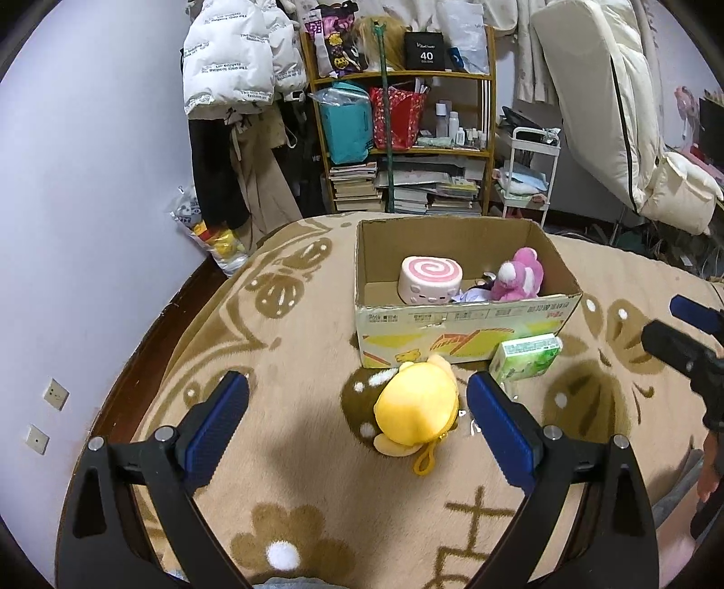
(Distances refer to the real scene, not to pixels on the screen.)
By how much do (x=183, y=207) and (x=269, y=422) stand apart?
0.998 metres

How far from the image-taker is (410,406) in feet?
0.819

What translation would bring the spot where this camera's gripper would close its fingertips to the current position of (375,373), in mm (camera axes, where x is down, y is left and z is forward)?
(55, -20, 184)

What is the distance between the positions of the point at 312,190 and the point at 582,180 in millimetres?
1409

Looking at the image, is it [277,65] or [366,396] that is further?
[277,65]

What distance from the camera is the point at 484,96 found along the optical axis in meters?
0.877

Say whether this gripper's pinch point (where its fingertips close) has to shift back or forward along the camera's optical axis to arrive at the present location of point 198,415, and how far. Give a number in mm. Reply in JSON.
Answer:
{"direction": "back", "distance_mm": 57}

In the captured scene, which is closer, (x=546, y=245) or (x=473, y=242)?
(x=546, y=245)

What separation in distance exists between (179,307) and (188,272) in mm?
164

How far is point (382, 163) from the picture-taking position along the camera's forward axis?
105.3cm

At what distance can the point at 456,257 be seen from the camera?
370 millimetres

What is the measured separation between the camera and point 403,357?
296 millimetres

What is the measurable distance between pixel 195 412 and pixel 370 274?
336 millimetres

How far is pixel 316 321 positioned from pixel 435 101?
1099mm

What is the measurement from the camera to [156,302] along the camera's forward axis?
959 mm

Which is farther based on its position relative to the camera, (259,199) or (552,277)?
(259,199)

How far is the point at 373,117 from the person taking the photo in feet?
2.971

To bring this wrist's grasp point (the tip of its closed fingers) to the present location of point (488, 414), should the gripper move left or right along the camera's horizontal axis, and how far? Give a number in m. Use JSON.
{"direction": "right", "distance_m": 0.048}

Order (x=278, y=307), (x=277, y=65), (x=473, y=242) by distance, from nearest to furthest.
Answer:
(x=473, y=242) → (x=278, y=307) → (x=277, y=65)

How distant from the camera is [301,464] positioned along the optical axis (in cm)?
24.3

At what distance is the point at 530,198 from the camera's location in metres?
0.849

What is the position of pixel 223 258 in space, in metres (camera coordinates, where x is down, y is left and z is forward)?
(-0.164, 0.591, 1.119)

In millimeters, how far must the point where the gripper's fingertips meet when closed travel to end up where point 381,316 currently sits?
116

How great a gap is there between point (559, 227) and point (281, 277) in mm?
1505

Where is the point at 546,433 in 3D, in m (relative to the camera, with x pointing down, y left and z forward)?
(0.042, -0.057, 0.063)

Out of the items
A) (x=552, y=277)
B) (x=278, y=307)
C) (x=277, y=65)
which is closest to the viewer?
(x=552, y=277)

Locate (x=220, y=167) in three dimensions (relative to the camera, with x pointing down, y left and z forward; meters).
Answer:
(-0.467, 0.504, 0.859)
